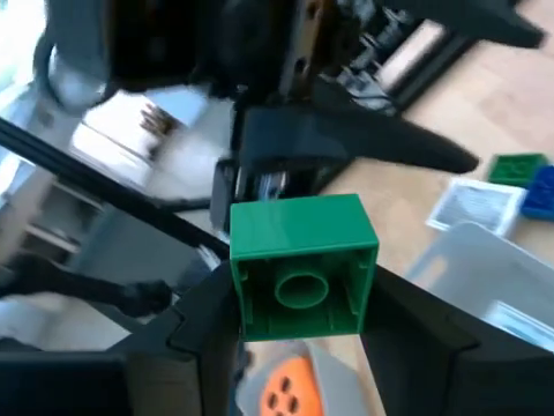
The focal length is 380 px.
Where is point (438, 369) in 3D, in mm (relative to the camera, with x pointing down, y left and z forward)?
(27, -27, 63)

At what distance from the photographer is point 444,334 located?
6.3 centimetres

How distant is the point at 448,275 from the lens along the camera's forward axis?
36.0 centimetres

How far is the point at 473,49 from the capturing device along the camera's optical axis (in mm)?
574

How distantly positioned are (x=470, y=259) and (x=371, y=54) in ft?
6.578

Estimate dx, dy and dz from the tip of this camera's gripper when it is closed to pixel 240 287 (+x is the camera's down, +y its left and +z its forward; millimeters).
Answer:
(-1, 14, -24)

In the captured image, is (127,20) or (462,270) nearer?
(127,20)

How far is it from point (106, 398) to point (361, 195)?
601 mm

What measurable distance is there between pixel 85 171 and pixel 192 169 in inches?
157.12

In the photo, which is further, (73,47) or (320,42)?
(320,42)

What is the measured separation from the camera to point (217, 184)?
0.575ft

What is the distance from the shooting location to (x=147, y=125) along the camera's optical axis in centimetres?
470.0

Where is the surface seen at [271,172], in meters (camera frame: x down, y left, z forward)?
(-0.015, 0.002, 0.155)

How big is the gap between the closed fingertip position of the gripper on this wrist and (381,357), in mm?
34

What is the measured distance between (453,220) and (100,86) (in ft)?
1.314

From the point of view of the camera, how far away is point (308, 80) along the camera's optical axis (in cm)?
16.0

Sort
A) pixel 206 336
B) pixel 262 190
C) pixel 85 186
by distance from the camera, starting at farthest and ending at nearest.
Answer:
pixel 85 186 → pixel 262 190 → pixel 206 336

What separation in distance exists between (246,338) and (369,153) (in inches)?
2.90

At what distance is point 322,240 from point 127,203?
0.680 meters

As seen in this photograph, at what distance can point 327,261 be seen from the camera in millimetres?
95

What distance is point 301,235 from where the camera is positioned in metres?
0.084

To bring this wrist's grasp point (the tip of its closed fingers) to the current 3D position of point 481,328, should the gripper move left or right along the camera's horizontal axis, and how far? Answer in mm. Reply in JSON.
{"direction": "right", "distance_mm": 30}

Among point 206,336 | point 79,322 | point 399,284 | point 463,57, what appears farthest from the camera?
point 79,322

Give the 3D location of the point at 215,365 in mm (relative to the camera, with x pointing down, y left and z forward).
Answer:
(29, 12, 69)

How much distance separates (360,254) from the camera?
0.088 m

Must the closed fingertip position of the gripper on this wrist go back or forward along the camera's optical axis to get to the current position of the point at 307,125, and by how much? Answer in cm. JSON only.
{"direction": "forward", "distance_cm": 3.0}
